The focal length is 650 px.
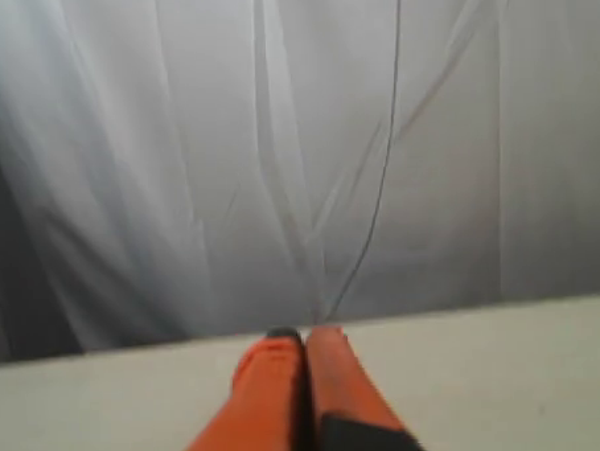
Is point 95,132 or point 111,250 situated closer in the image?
point 95,132

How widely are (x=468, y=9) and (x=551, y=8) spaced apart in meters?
0.100

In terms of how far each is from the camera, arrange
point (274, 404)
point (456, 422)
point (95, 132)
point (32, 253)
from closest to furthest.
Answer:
1. point (274, 404)
2. point (456, 422)
3. point (95, 132)
4. point (32, 253)

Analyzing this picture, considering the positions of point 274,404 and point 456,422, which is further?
point 456,422

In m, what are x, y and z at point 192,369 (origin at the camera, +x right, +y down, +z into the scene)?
(-0.114, 0.152, 0.694)

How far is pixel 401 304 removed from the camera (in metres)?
0.916

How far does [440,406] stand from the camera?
1.981 feet

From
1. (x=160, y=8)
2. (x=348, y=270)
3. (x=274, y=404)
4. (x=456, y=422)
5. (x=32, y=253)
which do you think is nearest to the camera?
(x=274, y=404)

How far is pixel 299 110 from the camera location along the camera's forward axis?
80.0 cm

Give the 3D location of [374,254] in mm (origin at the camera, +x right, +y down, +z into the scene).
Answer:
(101, 39, 884)

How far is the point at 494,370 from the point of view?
2.139 ft

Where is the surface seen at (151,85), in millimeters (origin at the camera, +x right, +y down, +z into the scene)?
(-181, -170, 786)

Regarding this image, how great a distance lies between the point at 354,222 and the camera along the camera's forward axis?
86.4cm

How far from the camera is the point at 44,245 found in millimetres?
927

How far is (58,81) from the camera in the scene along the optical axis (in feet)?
2.568

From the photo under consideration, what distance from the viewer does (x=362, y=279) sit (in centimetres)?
89.8

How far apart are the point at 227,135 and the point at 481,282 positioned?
40.4 cm

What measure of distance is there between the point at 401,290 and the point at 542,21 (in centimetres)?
38.8

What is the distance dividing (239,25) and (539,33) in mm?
360

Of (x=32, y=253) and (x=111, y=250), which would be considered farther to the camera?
(x=32, y=253)

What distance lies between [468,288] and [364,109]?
0.299 m

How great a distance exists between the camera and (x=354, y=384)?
95 millimetres

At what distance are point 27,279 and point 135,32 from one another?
434mm
